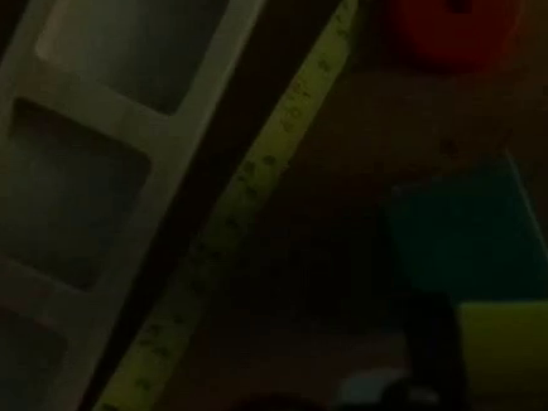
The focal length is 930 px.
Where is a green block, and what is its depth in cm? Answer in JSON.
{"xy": [464, 228], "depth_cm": 20.0}
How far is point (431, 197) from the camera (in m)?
0.20
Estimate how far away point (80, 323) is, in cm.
24.0
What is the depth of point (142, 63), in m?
0.25
